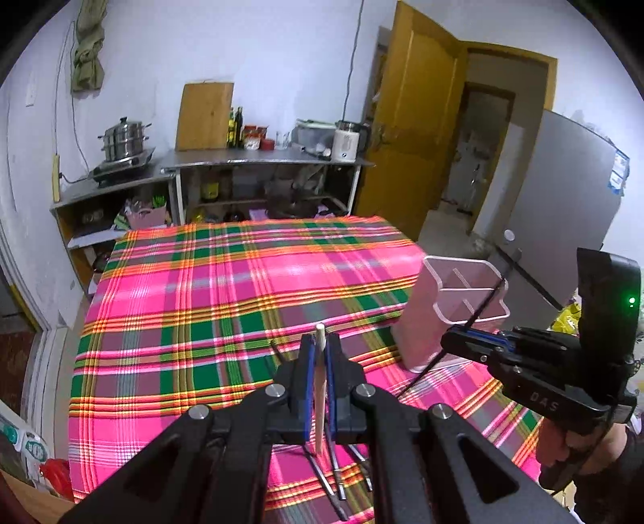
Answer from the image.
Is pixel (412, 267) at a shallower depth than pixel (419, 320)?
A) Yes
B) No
B
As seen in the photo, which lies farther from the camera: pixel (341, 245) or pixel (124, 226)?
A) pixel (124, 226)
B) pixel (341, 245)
A
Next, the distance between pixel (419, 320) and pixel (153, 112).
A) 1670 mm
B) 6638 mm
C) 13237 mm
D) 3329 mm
A
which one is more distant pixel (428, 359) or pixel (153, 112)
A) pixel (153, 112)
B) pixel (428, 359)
A
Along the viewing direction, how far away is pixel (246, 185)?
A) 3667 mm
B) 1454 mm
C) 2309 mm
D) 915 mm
B
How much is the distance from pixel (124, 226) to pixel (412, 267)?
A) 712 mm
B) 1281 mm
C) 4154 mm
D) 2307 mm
B
